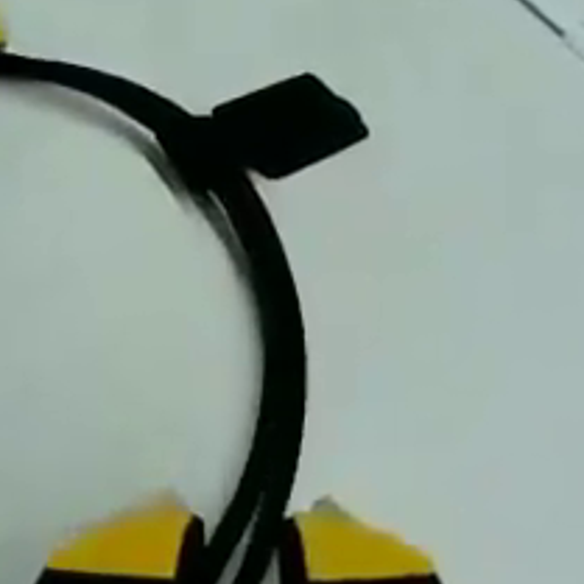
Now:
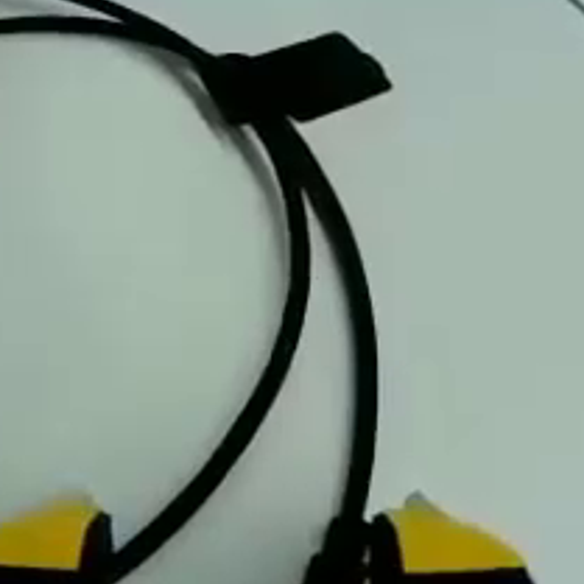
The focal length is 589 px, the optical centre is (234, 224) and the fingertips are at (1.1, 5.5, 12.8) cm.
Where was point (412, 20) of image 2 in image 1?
[382, 50]
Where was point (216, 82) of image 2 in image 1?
[174, 149]
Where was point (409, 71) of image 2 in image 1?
[383, 103]
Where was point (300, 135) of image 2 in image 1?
[261, 196]
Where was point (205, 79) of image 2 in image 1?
[164, 145]
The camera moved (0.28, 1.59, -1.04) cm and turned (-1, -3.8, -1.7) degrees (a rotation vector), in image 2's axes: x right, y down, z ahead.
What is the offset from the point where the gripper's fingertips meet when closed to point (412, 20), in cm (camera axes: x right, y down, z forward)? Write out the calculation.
Match in image 1: (382, 50)
Lens distortion: too large to triangulate
Estimated depth ≈ 23.0 cm
Right of the camera ≈ 7.5 cm
Down from the camera ≈ -8.6 cm
From the fingertips = (right, down, depth) - fingertips = (7.5, -8.6, 23.0) - (1.1, 5.5, 12.8) = (6.4, -14.1, 10.2) cm
Between the fingers? no
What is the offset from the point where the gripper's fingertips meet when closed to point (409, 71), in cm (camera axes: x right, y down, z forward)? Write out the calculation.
Match in image 1: (383, 103)
Lens distortion: too large to triangulate
Estimated depth ≈ 21.1 cm
Right of the camera ≈ 6.6 cm
Down from the camera ≈ -5.8 cm
From the fingertips = (right, down, depth) - fingertips = (6.6, -5.8, 21.1) - (1.1, 5.5, 12.8) = (5.5, -11.3, 8.3) cm
Between the fingers? no
